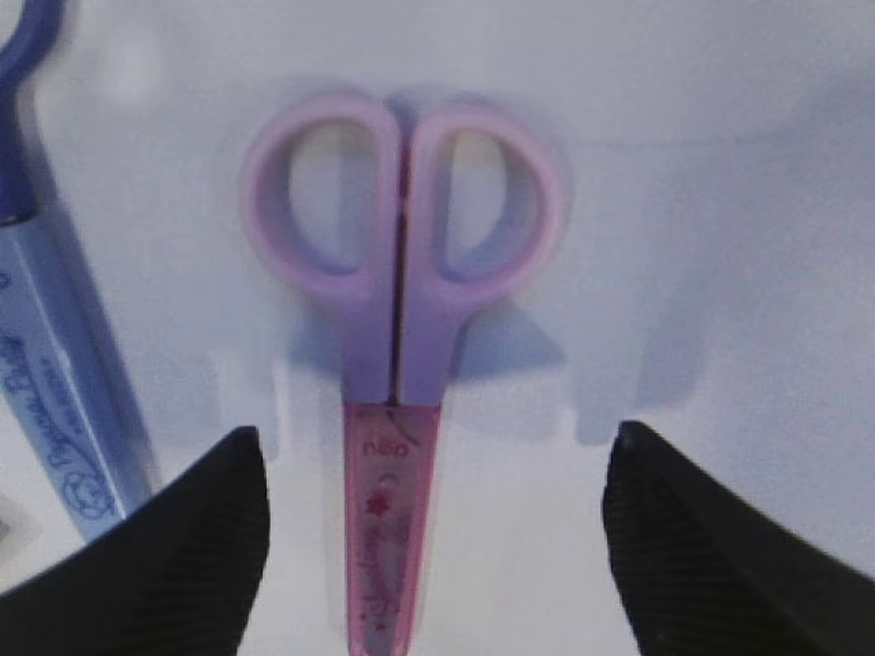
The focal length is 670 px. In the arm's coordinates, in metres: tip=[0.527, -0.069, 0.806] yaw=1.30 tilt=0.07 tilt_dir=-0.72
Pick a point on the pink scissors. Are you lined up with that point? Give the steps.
Pink scissors: pixel (398, 412)
Spot straight below the gripper: (434, 426)
Gap right in the image ≈ -0.006 m
Gap up in the image ≈ 0.003 m
Image right, in the arm's axes = (cos(yaw), sin(yaw)) = (cos(1.30), sin(1.30)) = (0.267, 0.964)
Image up, in the arm's axes = (-sin(yaw), cos(yaw)) = (-0.964, 0.267)
Move = gap right * image right + gap up * image up = -0.006 * (0.267, 0.964) + 0.003 * (-0.964, 0.267) = (-0.004, -0.005) m
Target = tip + move = (0.527, -0.069) + (-0.004, -0.005) = (0.523, -0.074) m
Distance to move = sqrt((-0.004)^2 + (-0.005)^2) = 0.006 m
Lined up (within 0.02 m)? 0.006 < 0.02, so yes
